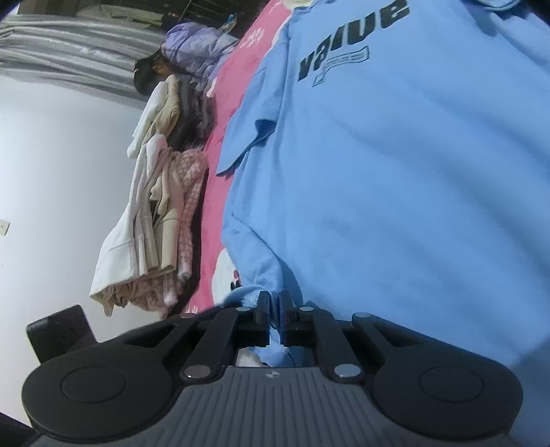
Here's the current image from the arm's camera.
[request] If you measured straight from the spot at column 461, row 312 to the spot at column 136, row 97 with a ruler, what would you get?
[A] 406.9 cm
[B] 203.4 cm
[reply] [B]
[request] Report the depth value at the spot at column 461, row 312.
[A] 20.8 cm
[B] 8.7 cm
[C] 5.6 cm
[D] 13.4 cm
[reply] [B]
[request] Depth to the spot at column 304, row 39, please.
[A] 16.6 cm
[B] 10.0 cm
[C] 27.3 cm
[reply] [C]
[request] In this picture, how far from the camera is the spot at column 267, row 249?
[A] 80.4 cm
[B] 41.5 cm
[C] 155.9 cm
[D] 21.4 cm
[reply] [D]
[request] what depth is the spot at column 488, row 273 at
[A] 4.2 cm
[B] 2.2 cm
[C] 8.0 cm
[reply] [C]
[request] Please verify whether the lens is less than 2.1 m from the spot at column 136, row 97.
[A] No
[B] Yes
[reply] [B]
